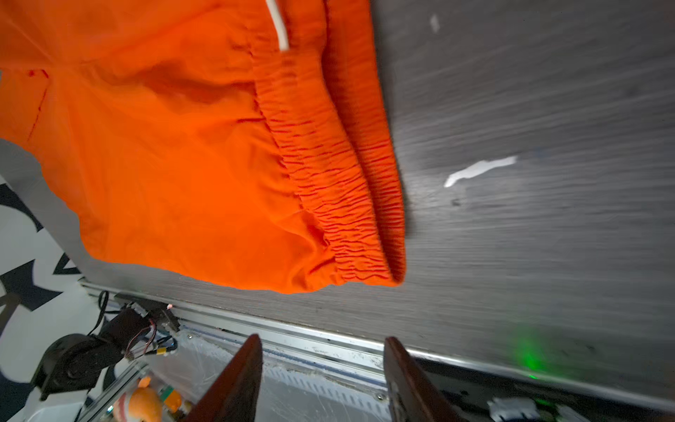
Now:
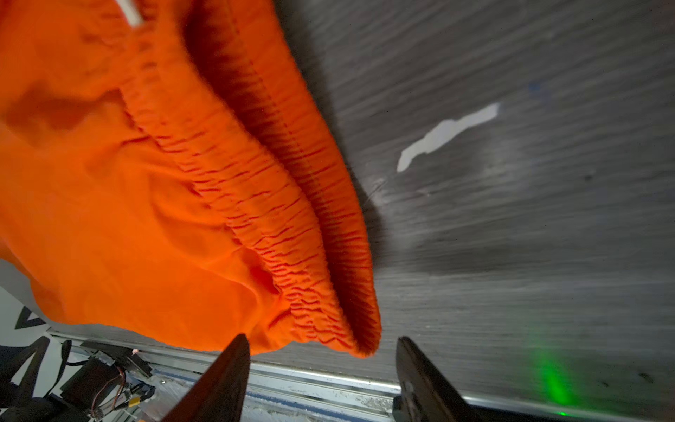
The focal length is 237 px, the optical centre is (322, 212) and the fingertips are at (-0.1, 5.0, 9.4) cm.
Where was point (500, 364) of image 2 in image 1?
[491, 334]
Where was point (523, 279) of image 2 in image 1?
[517, 269]
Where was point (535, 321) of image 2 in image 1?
[520, 302]
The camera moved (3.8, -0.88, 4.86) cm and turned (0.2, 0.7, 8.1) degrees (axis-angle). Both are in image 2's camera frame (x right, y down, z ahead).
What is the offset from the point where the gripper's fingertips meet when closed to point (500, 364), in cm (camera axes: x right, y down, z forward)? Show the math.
Same point in image 1: (491, 334)
Lens distortion: small
With the camera's turn undone = (491, 334) rotated by (-0.2, -0.7, -8.1) degrees = (502, 309)
Parallax in y = 309 - 364 = -55 px
Pixels from centre = 309 - 212 = 97 px
Depth = (focal length * move down - pixels from centre * move ahead) / parallax = (237 * (-0.88) - 97 * 4.86) / (-55) = (-208.56 - 471.42) / (-55) = -679.98 / (-55) = 12.4 cm
Right of the camera ~ 9.4 cm
Down from the camera ~ 7.5 cm
From the fingertips = (right, down, depth) - fingertips = (9.4, 7.5, 12.4) - (-0.1, 5.0, 9.4) = (9.5, 2.5, 3.0) cm
Between the fingers? no
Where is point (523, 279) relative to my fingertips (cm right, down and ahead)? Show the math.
Same point in image 1: (517, 269)
Lens distortion: small
With the camera's turn undone = (517, 269) rotated by (-0.2, -0.7, -8.1) degrees = (518, 242)
Parallax in y = 242 - 279 = -37 px
Pixels from centre = 242 - 212 = 30 px
Depth = (focal length * move down - pixels from centre * move ahead) / parallax = (237 * (-0.88) - 30 * 4.86) / (-37) = (-208.56 - 145.8) / (-37) = -354.36 / (-37) = 9.6 cm
Right of the camera ~ 8.2 cm
Down from the camera ~ 2.5 cm
From the fingertips = (right, down, depth) - fingertips = (8.2, 2.5, 9.6) - (-0.1, 5.0, 9.4) = (8.3, -2.5, 0.2) cm
Between the fingers? no
